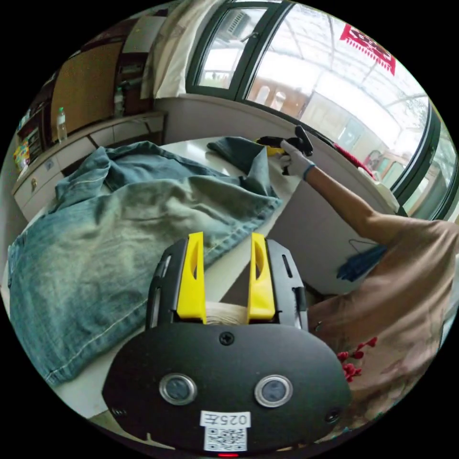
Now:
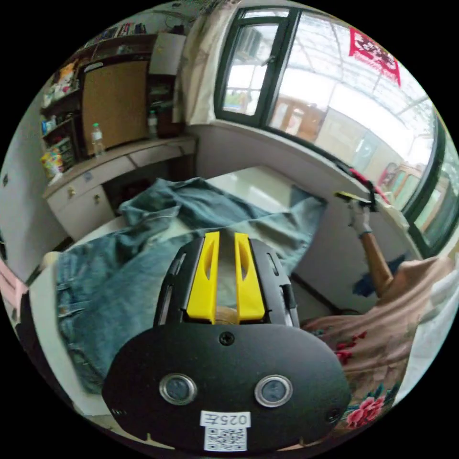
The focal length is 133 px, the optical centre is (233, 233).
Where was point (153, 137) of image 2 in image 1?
[118, 116]
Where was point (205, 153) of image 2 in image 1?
[172, 129]
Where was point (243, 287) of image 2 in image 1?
moved
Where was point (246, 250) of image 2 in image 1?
moved
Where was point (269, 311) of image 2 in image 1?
on the gripper
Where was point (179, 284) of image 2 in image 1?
on the gripper
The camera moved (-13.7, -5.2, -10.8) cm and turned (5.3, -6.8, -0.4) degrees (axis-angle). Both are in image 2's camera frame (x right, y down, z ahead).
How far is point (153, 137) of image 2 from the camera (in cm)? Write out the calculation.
In image 1: (118, 116)
Lens distortion: too large to triangulate
Depth ≈ 82.1 cm
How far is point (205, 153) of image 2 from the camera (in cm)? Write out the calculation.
In image 1: (172, 129)
Lens distortion: too large to triangulate
Depth ≈ 108.5 cm
